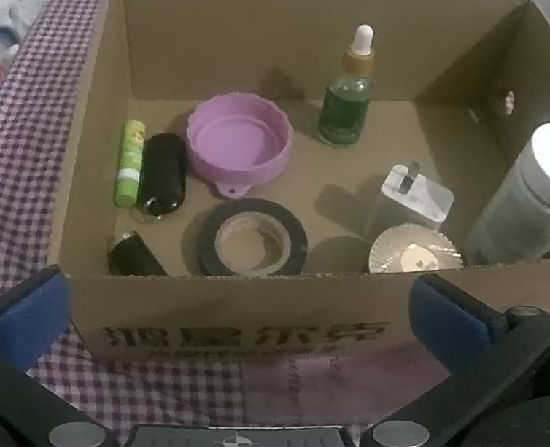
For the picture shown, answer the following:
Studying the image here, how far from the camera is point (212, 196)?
35.9 cm

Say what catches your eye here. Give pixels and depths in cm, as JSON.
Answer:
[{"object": "green dropper bottle", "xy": [343, 100], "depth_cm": 35.7}, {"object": "white-capped jar", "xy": [541, 191], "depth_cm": 26.6}, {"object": "white plug", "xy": [408, 201], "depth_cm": 31.6}, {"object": "ribbed disc", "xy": [413, 253], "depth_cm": 29.9}, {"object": "black fob", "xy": [163, 173], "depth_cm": 35.2}, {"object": "green stick", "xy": [129, 162], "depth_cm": 35.1}]

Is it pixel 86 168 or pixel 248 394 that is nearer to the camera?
pixel 86 168

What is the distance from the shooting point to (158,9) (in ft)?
1.114

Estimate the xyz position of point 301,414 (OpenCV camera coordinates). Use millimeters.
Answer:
(15, 106, 289)

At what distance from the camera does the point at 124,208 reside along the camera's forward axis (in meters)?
0.346

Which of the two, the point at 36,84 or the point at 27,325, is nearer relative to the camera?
the point at 27,325

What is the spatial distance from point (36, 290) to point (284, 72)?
31.3 cm

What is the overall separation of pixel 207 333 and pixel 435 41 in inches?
10.64

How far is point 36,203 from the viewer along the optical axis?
1.120ft

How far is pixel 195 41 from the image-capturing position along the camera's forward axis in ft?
1.192

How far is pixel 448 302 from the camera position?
0.121 meters

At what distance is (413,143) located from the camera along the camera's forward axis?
0.407 metres

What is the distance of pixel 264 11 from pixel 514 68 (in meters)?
0.199

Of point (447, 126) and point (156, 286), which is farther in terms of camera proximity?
point (447, 126)

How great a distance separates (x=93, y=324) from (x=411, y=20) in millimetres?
293

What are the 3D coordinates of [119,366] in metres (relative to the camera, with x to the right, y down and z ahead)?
(-0.085, 0.082, 0.291)

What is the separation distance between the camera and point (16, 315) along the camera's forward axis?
0.105m
